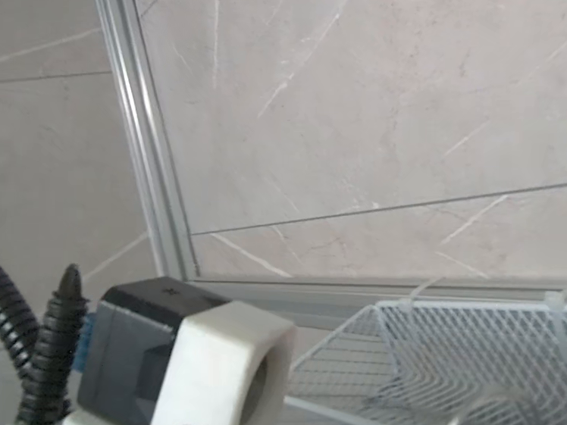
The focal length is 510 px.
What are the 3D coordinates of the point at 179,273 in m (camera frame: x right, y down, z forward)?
(-0.120, 0.063, 0.622)

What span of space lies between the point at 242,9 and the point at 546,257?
1.032ft

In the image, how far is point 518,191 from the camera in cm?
27.2

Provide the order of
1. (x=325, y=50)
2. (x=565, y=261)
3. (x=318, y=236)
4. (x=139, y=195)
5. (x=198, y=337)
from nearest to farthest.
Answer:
(x=198, y=337), (x=565, y=261), (x=325, y=50), (x=318, y=236), (x=139, y=195)

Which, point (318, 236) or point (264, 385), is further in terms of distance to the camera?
point (318, 236)

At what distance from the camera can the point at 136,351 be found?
126mm

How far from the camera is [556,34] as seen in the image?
23.3 centimetres

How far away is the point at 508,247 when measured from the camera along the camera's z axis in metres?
0.287

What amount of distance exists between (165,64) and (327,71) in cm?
27.8

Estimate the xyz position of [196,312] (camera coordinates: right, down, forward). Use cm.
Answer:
(-2.1, 2.2, 12.9)

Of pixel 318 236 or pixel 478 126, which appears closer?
pixel 478 126

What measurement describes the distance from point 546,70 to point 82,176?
1.647 feet

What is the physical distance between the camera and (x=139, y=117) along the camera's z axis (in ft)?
2.038

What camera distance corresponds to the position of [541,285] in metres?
0.266

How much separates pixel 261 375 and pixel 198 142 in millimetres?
454

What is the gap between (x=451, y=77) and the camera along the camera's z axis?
0.287 meters

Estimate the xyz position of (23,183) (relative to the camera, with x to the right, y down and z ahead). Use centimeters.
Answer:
(-27.0, -3.1, 56.1)

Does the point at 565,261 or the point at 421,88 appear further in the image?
the point at 421,88

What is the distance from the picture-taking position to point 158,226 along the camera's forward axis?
626 millimetres

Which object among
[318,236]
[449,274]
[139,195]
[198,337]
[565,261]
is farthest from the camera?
[139,195]

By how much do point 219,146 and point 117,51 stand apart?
0.643ft

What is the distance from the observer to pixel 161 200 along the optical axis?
24.60 inches

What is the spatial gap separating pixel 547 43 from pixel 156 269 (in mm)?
509
